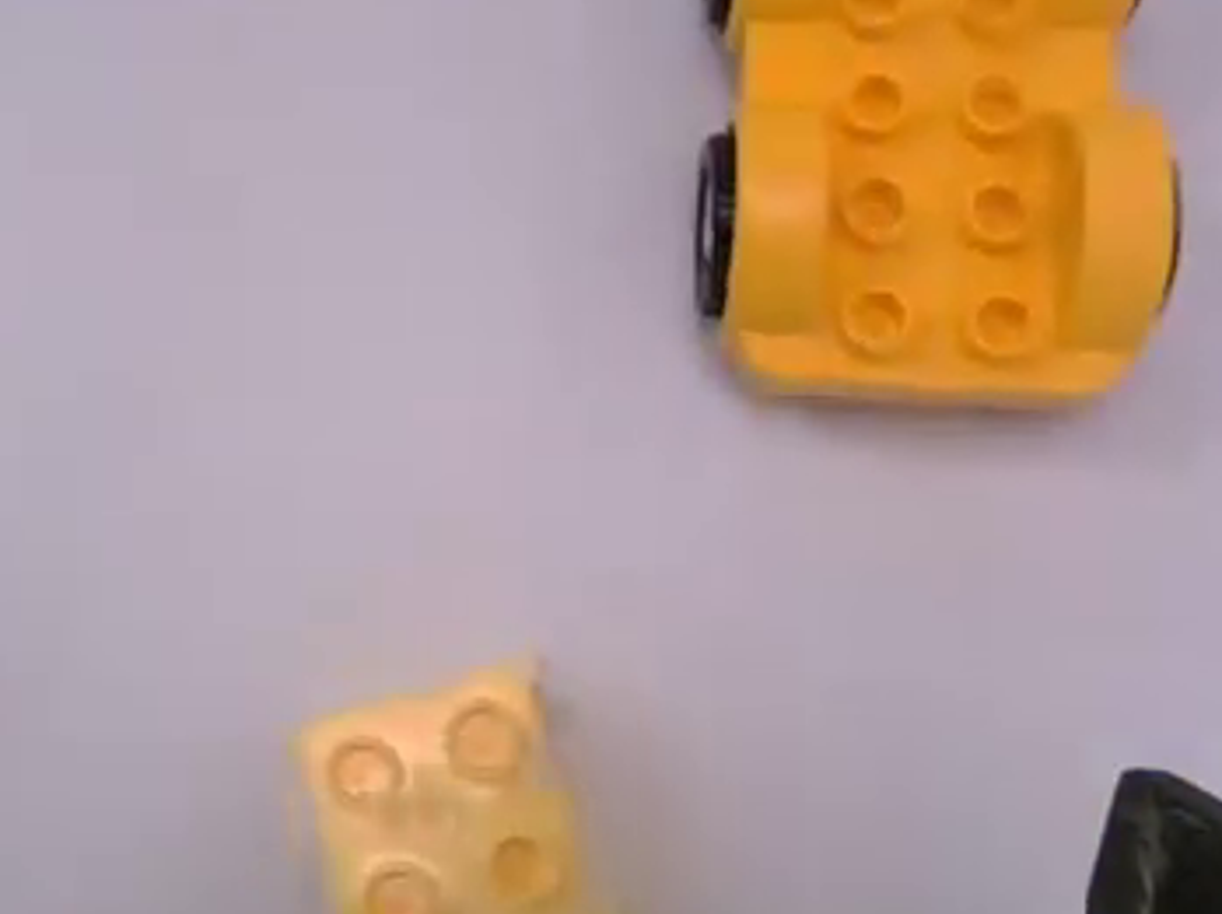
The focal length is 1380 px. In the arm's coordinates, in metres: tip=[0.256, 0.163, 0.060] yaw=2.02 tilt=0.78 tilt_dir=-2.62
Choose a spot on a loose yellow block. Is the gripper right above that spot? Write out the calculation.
Loose yellow block: pixel (463, 870)
Where the gripper would land: (476, 847)
Offset right in the image ≈ -0.001 m
Offset up in the image ≈ -0.003 m
Image right, in the arm's axes = (cos(yaw), sin(yaw)) = (cos(2.02), sin(2.02)) = (-0.434, 0.901)
Image up, in the arm's axes = (-sin(yaw), cos(yaw)) = (-0.901, -0.434)
Move = offset right · image right + offset up · image up = -0.001 · (-0.434, 0.901) + (-0.003) · (-0.901, -0.434) = (0.003, 0.000) m
Goal = tip + move = (0.256, 0.163) + (0.003, 0.000) = (0.259, 0.163) m
Length of the move = √(0.003² + 0.000²) = 0.003 m
Lined up (within 0.02 m)? 0.003 < 0.02, so yes
